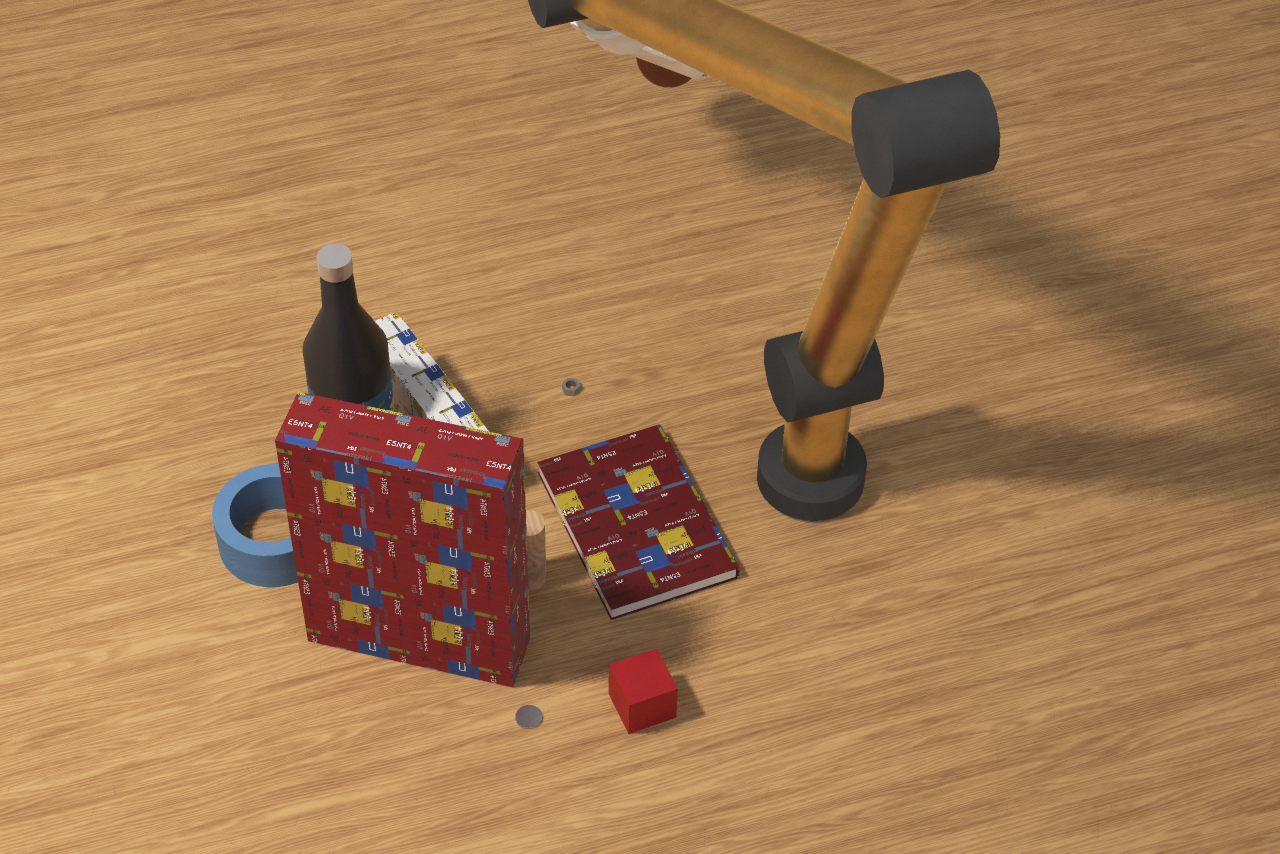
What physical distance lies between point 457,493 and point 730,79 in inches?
15.81

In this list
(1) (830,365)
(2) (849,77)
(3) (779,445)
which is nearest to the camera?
(2) (849,77)

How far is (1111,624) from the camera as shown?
207.1 centimetres

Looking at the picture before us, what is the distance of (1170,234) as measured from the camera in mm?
2399

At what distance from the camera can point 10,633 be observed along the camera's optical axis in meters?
2.04

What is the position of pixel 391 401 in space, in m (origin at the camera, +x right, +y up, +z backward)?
(-0.227, 0.023, -2.071)

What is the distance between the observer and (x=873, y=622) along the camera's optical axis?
2.07 m

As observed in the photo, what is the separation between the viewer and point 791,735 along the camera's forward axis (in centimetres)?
198.8

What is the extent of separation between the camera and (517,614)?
196.4 cm

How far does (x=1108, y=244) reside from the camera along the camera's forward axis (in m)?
2.39

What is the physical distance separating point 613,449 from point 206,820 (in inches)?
20.71

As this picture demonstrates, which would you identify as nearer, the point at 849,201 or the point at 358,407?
the point at 358,407

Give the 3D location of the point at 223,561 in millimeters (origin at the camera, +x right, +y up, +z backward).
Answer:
(-384, -124, -2095)

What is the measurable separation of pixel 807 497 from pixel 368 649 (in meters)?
0.43

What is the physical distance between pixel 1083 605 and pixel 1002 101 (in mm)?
690

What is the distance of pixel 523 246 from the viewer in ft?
7.78

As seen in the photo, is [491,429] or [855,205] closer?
[855,205]
